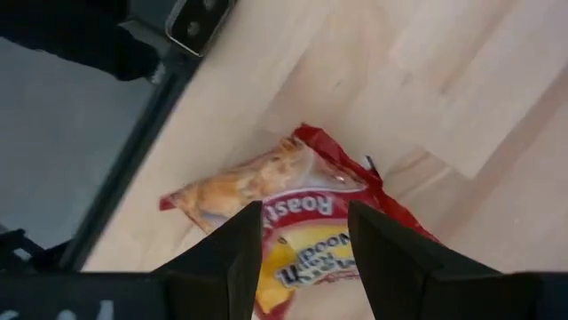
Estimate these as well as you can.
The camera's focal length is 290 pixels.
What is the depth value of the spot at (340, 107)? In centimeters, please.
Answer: 18.4 centimeters.
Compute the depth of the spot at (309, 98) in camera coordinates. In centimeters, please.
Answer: 18.6 centimeters.
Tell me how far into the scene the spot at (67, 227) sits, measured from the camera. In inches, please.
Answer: 8.8 inches.
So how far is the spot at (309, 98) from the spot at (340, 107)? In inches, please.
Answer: 0.8 inches.
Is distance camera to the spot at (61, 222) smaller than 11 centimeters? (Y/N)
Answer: N.
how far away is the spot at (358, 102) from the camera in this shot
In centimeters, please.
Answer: 18.2 centimeters.
